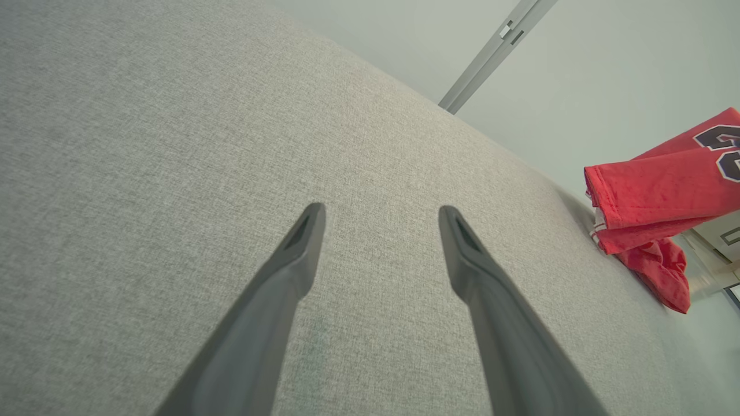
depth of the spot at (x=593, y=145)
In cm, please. About 82.5cm.
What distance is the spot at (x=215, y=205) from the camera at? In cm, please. Somewhere near 15.7cm.
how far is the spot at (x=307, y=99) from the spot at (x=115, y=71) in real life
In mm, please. Roughly 133mm.
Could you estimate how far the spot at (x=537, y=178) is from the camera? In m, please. Close to 0.458m.
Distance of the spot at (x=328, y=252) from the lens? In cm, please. Around 17.6cm.
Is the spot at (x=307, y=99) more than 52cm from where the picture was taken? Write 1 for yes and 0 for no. 0
